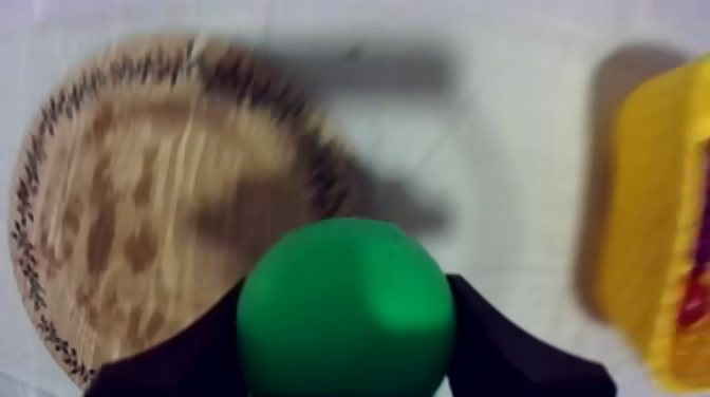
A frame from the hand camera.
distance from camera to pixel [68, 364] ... 10.2 inches.
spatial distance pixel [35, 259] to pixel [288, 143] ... 9.3 inches.
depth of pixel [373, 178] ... 10.2 inches.
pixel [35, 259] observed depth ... 9.9 inches.
